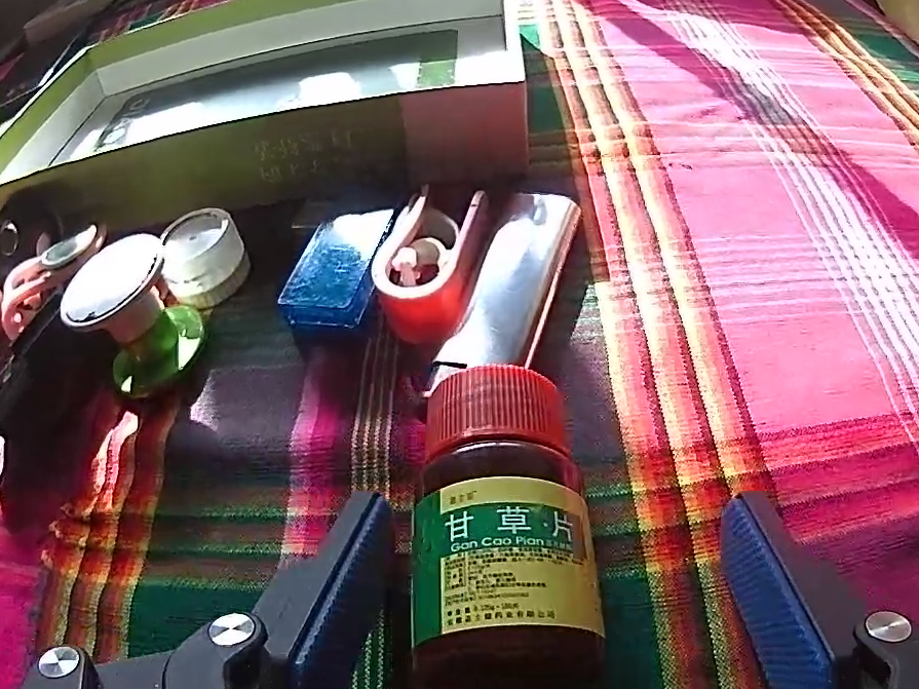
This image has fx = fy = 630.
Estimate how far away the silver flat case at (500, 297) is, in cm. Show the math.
Actual size: about 2.0 cm
Endpoints: (473, 285), (545, 318)
Size in the image = sqrt((545 - 473)^2 + (318 - 285)^2) = 79 px
Depth = focal length * actual size / size in the image = 630 * 2.0 / 79 = 15.9 cm
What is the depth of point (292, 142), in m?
0.18
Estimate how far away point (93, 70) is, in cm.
26.2
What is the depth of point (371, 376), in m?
0.15
